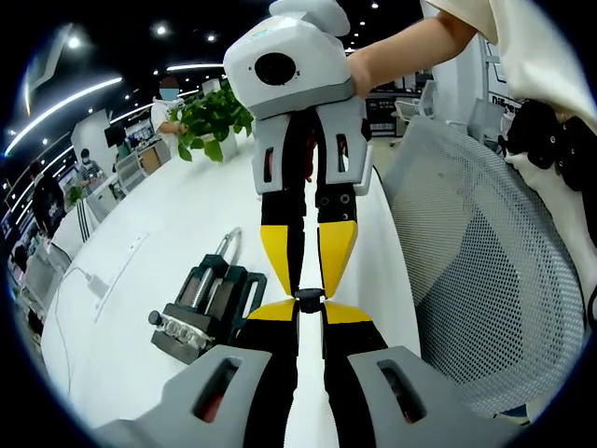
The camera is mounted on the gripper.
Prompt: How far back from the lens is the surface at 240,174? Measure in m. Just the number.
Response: 0.555

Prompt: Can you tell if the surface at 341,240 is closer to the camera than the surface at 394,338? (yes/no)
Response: yes

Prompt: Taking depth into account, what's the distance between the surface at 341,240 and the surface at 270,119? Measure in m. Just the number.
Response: 0.098

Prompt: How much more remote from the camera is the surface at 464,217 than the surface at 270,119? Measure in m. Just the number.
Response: 0.057

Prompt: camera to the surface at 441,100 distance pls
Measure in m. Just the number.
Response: 1.210

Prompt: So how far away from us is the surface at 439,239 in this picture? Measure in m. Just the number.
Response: 0.218

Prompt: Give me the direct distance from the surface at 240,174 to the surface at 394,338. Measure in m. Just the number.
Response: 0.550

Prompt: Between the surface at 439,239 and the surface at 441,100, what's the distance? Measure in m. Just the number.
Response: 1.780

